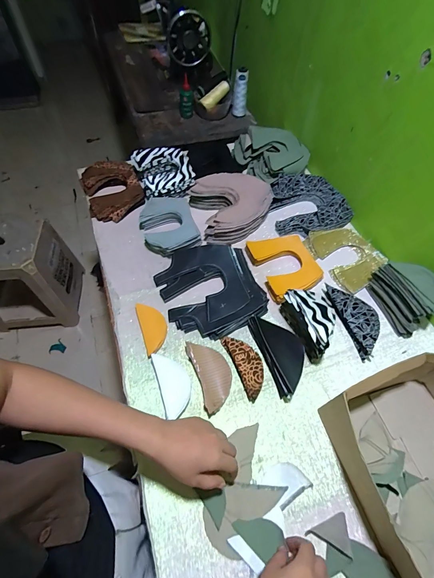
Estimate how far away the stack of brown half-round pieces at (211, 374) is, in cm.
52.6
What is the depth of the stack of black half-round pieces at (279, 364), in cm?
54.3
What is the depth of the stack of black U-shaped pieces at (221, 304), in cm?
61.4
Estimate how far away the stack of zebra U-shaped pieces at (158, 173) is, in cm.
78.0
